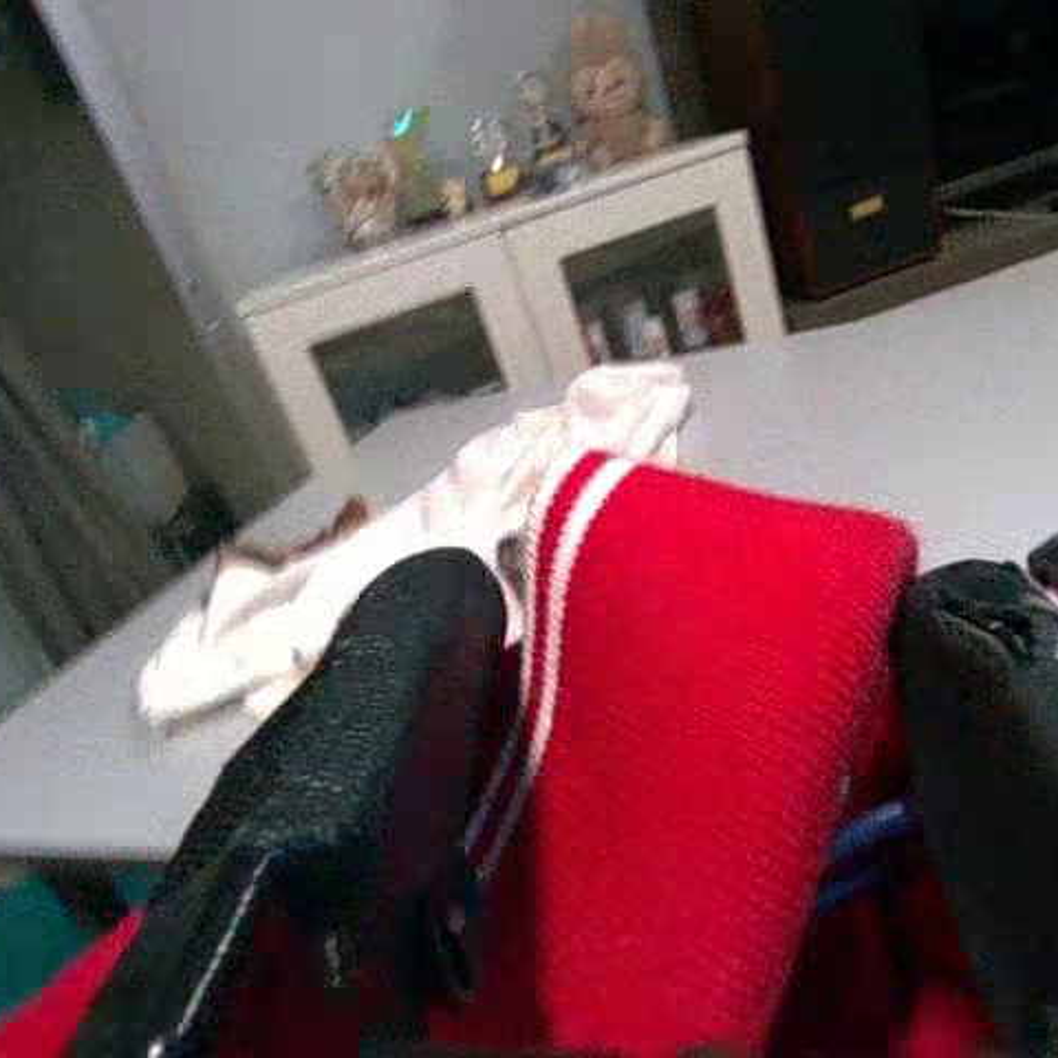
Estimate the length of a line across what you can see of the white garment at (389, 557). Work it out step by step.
Physical size ≈ 48.4 cm
Opposite edges: (140, 698), (687, 390)
Size in the image = sqrt((687 - 140)^2 + (698 - 390)^2) = 628 px
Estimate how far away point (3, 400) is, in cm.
127.4
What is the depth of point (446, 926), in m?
0.074
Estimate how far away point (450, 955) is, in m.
0.074
